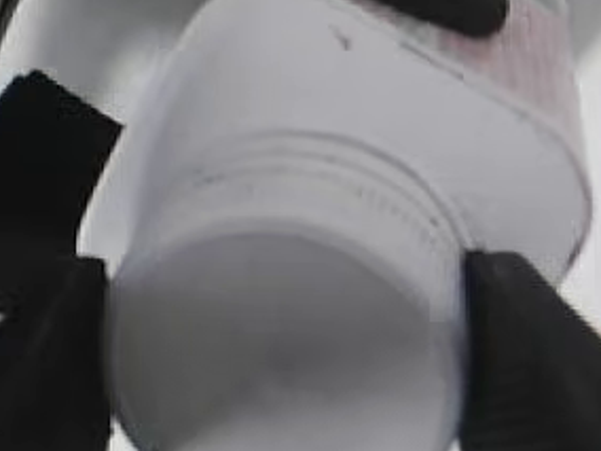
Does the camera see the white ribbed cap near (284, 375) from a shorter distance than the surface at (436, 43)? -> Yes
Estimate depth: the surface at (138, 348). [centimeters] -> 11.1
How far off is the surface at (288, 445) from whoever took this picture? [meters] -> 0.114
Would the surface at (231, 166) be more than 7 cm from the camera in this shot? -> Yes
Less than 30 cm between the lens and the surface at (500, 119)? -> Yes
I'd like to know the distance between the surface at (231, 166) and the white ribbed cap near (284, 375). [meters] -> 0.023
